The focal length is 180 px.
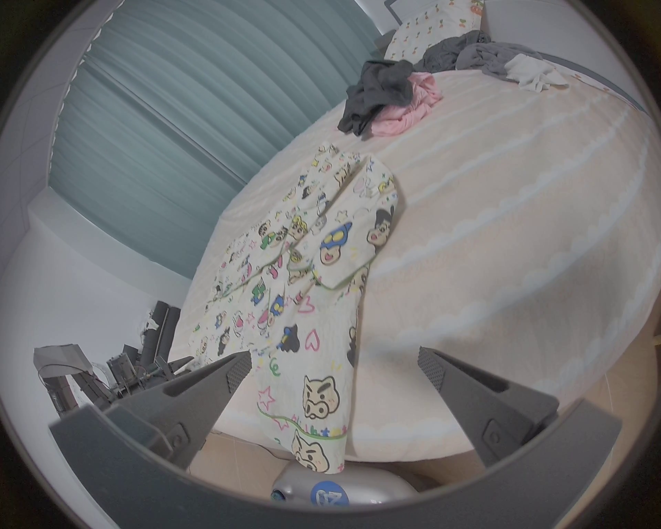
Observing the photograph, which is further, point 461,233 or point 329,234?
point 329,234

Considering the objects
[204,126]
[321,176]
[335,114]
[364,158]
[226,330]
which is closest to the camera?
[364,158]

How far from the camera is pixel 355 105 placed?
0.366 meters

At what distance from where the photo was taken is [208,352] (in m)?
0.355

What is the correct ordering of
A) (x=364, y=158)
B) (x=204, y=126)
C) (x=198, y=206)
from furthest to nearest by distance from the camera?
(x=198, y=206)
(x=204, y=126)
(x=364, y=158)

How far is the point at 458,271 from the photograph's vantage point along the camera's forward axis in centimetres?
13.7

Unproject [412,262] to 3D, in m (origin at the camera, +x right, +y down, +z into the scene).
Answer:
(0.084, -0.003, 0.171)

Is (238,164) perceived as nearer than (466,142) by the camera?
No

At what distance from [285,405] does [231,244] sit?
0.605 meters

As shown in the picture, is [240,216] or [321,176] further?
[240,216]

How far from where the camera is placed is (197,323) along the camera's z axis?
1.697ft

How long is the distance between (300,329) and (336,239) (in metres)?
0.109

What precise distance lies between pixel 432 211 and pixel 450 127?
198mm

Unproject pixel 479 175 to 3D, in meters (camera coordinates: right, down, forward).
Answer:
(0.177, -0.106, 0.157)

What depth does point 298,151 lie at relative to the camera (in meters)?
0.718

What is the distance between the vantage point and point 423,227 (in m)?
0.180

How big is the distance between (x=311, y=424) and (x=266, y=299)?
0.697ft

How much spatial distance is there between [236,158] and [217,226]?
1.982ft

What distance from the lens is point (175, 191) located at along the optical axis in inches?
49.98

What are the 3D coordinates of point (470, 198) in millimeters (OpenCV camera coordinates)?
(153, -72, 156)

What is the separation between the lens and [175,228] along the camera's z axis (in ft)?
5.022

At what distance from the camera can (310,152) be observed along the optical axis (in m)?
0.588
